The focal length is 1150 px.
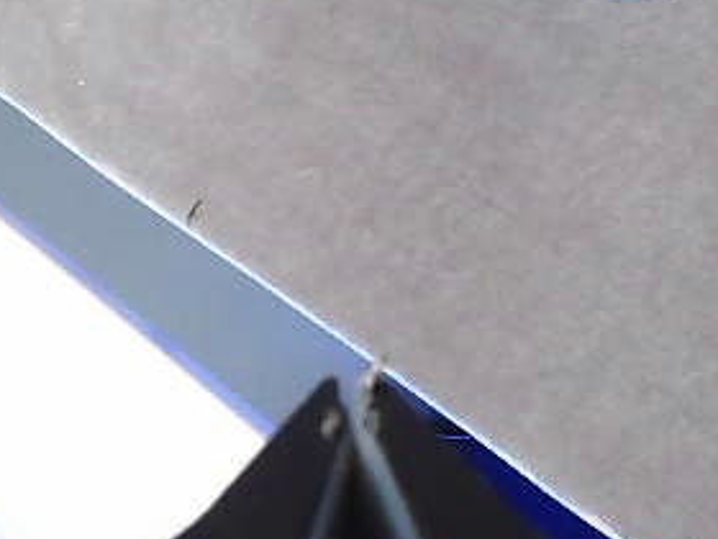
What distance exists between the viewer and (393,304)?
403 mm

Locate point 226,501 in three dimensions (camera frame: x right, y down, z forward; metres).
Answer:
(-0.011, 0.020, 0.100)

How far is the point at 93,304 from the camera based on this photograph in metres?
0.469

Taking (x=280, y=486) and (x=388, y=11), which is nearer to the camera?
(x=280, y=486)

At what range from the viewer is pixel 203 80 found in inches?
18.21

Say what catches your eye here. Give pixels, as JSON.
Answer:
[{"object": "blue strip", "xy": [285, 316]}]

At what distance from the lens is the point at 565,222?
0.382 m

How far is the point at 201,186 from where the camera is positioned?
0.451m

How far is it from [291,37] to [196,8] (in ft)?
0.165

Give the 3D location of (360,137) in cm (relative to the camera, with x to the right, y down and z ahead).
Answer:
(0.0, -4.9, 42.4)

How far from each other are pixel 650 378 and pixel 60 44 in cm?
29.5

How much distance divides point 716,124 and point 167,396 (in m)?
0.223

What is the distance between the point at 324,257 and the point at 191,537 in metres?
0.327

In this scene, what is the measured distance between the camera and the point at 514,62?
40.2 cm

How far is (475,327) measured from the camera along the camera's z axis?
38.8 cm

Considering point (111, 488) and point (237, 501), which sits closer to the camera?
point (237, 501)

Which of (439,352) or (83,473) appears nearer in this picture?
(439,352)

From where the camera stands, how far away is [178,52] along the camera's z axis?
1.546 ft
